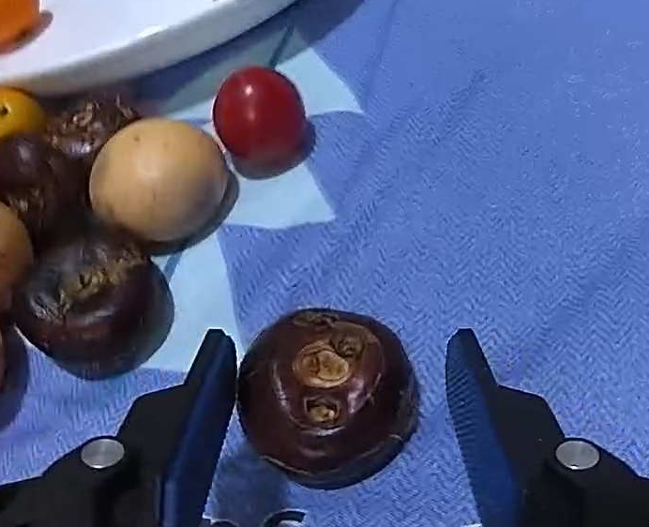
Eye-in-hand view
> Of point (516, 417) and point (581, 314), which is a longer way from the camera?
point (581, 314)
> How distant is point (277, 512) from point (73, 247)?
approximately 0.094 meters
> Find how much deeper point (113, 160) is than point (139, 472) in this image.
approximately 0.086 meters
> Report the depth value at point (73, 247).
approximately 0.159 meters
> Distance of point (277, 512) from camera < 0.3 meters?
yes
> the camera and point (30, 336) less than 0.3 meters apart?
yes
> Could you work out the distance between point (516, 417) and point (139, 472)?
approximately 0.061 meters
